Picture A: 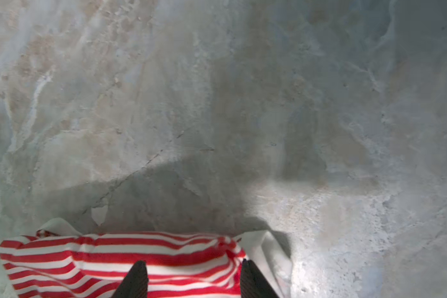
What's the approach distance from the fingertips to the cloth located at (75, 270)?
4.0 cm
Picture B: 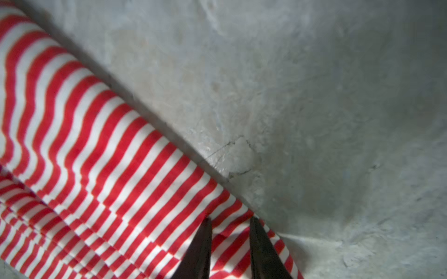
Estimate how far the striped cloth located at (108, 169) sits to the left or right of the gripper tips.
6.5 cm left
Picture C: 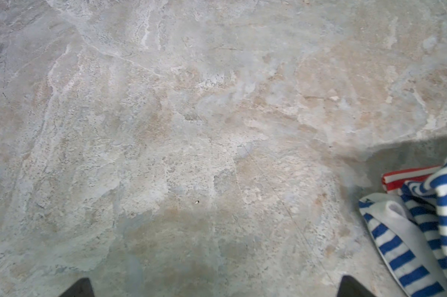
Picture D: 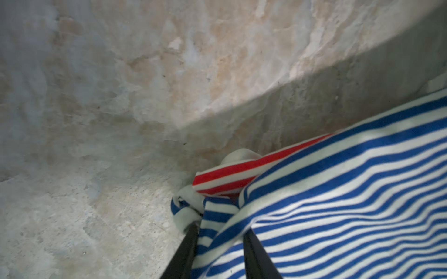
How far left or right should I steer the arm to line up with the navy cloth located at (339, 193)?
6.7 cm right
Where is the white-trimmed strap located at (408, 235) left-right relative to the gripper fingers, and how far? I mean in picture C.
11.7 cm right
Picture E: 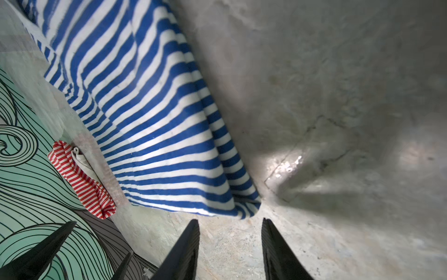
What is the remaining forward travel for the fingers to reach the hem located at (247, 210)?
1.0 cm
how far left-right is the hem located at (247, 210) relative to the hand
1.3 cm right
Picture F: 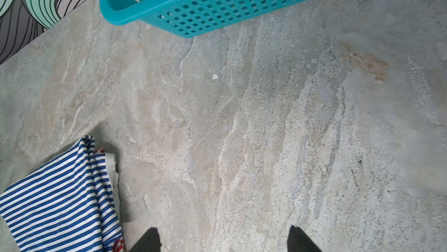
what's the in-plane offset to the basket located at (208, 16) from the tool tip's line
1.3 cm left; 9.6 cm up
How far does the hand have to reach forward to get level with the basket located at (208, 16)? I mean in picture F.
19.5 cm
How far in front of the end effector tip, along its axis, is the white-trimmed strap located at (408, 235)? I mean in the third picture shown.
5.0 cm
